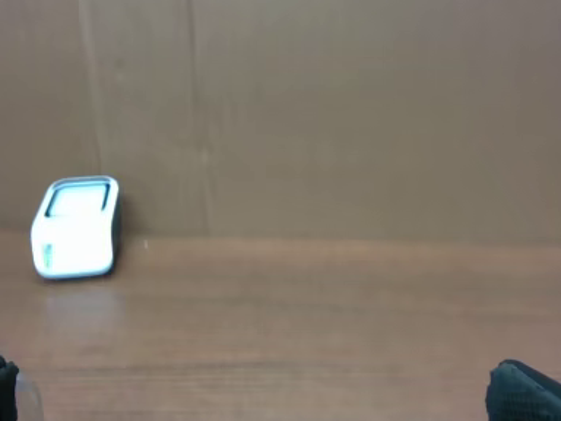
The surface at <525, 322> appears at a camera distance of 45.9 cm.
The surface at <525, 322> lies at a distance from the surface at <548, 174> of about 21.7 cm.
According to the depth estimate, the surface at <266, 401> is 36.8 cm from the camera.
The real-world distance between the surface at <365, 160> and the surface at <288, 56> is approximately 16.0 cm.
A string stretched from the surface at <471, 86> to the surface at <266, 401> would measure 42.1 cm.
